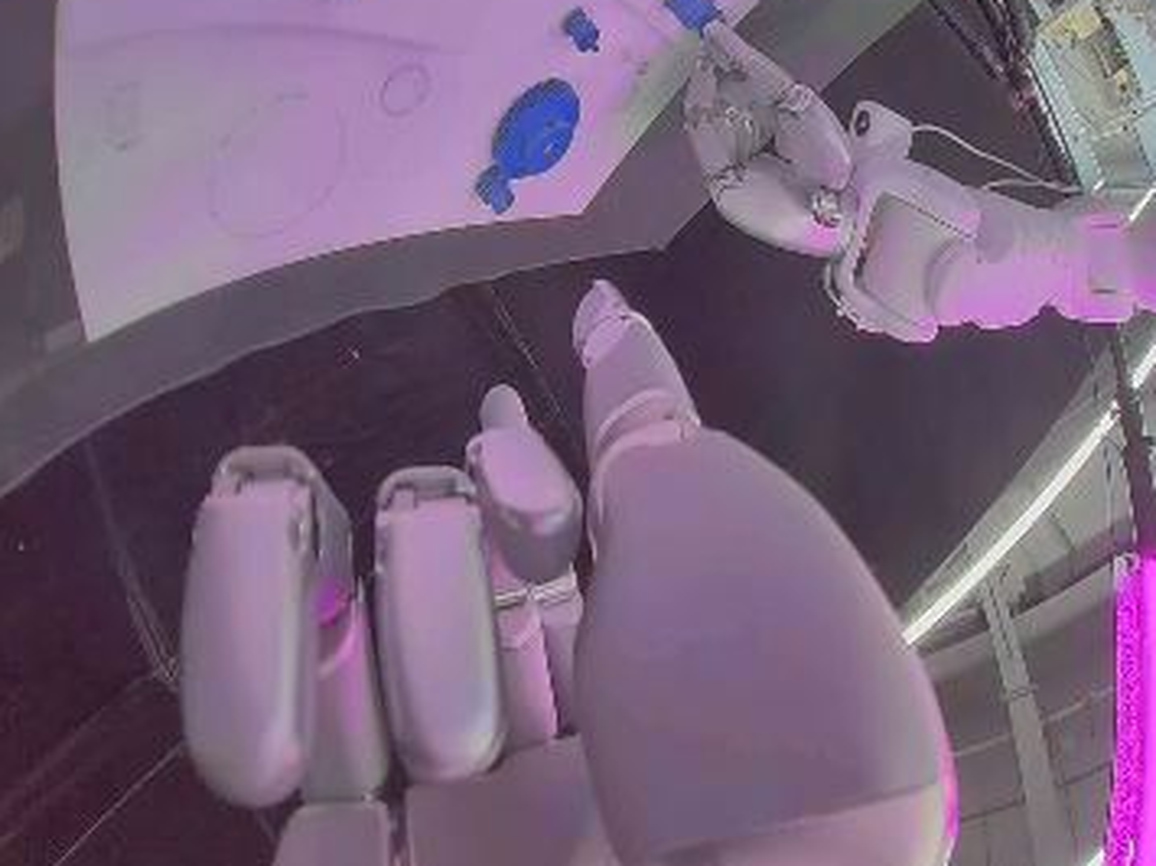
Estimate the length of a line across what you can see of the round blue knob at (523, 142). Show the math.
Actual span ≈ 6.4 cm
Opposite edges: (494, 172), (575, 91)
Apparent span = √((575 - 494)² + (172 - 91)²) = 115 px
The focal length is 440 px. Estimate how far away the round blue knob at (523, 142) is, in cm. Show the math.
Depth = focal length × actual span / apparent span = 440 × 6.4 / 115 = 24.5 cm
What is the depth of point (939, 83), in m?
0.494
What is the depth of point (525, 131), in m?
0.225
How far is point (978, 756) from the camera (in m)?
1.902
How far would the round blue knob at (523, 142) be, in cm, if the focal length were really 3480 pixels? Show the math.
Depth = focal length × actual span / apparent span = 3480 × 6.4 / 115 = 193.7 cm
